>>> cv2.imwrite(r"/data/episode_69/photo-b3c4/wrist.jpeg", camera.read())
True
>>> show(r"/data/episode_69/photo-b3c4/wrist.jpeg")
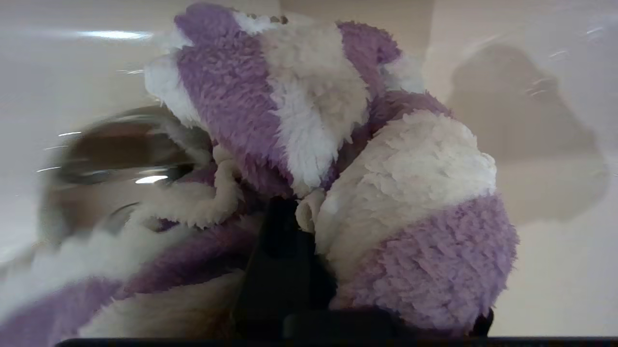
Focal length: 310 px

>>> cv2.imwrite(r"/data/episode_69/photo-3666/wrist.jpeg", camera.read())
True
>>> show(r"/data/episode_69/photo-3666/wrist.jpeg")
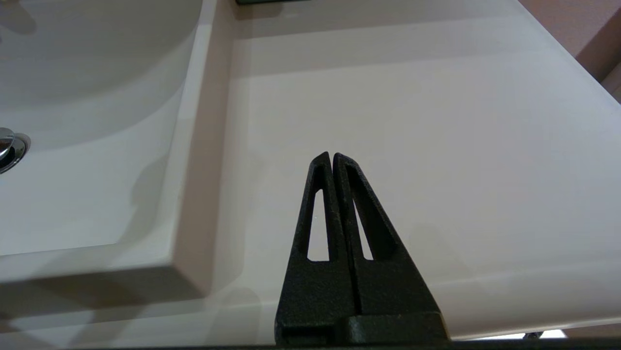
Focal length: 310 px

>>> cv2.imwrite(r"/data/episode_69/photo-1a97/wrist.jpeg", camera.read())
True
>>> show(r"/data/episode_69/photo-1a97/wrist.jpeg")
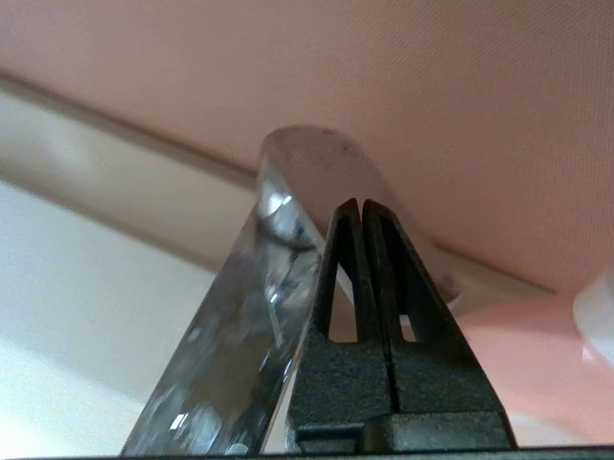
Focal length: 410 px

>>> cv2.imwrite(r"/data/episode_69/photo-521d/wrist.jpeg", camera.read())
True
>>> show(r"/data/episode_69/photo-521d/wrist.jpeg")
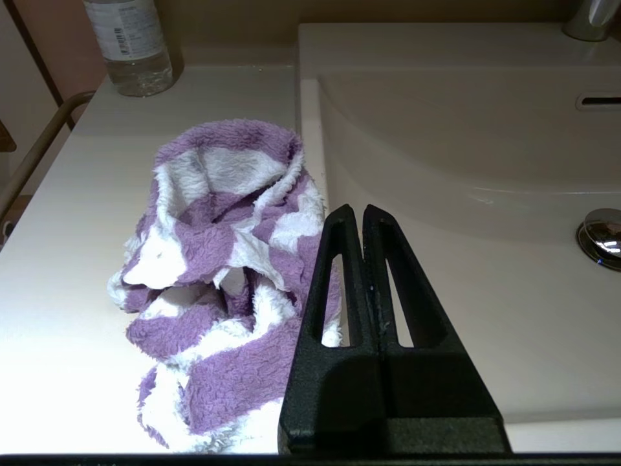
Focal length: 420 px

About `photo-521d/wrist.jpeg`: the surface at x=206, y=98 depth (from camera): 49.4 cm.
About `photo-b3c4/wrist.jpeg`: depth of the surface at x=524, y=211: 15.7 cm.
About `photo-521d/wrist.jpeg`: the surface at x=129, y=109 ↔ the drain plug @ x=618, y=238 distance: 51.0 cm.
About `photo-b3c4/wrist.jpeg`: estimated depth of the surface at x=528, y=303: 16.3 cm.
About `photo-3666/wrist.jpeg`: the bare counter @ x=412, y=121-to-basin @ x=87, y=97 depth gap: 10.7 cm.
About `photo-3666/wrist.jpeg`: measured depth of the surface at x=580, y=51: 57.3 cm.
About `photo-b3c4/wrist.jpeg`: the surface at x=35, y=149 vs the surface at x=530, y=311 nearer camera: The surface at x=35, y=149.
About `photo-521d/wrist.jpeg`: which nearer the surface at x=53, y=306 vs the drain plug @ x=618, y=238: The surface at x=53, y=306.
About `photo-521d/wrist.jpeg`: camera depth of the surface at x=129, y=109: 47.8 cm.
